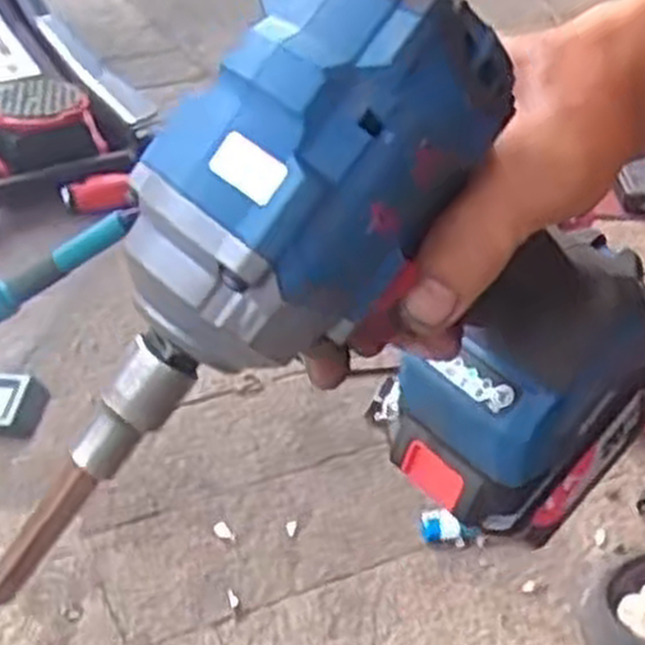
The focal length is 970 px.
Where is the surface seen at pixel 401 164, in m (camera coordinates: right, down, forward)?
(0.018, -0.037, 0.240)

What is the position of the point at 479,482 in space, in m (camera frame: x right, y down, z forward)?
(0.061, 0.063, 0.382)

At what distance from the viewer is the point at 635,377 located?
0.373 metres

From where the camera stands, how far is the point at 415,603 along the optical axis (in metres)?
0.603

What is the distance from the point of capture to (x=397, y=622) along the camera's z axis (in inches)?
23.19

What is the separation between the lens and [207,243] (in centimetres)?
23.4

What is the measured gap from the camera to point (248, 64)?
0.786ft

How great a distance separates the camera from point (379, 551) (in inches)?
24.97

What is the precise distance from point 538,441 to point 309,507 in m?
0.326

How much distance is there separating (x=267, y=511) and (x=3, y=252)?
408 millimetres

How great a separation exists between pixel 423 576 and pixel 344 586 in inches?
2.04

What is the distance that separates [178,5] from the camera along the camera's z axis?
1411 mm

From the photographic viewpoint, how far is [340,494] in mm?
681

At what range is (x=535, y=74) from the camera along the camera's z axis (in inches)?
11.55

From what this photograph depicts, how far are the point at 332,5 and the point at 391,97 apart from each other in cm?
2.8

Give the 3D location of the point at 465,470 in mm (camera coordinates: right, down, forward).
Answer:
(56, 59, 384)
